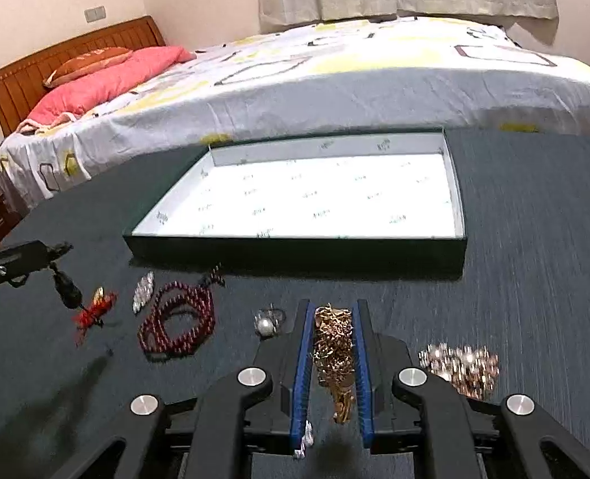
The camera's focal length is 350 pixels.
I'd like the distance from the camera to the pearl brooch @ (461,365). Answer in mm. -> 180mm.
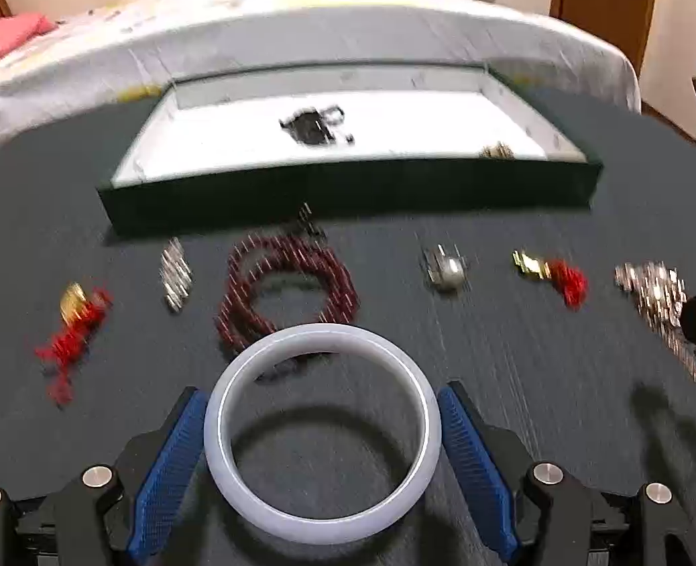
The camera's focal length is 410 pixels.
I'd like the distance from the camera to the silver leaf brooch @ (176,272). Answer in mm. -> 198mm.
